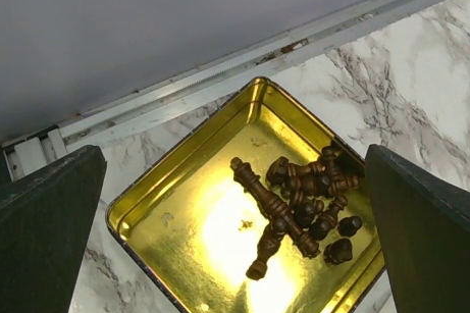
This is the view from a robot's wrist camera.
**How far does the arm still need to advance before the fingertips are even with the gold tin near (186, 222)? In cm, please.**
7.3

**How far do I need to slide sideways to line up with the gold tin near (186, 222)? In cm, please.**
4.8 left

